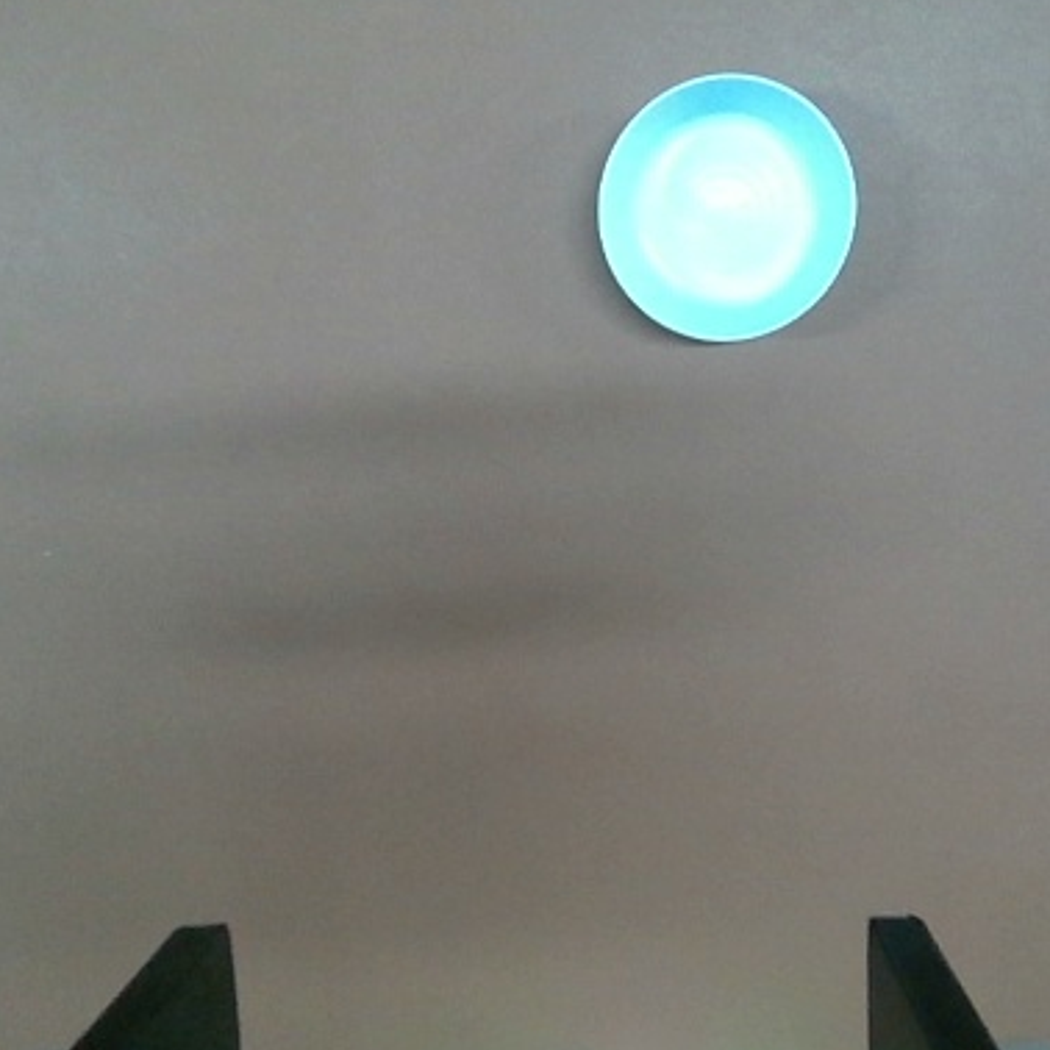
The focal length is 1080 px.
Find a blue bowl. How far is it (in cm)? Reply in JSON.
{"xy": [729, 206], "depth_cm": 53.6}
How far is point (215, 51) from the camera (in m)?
0.533
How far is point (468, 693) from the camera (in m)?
0.622
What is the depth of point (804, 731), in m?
0.614
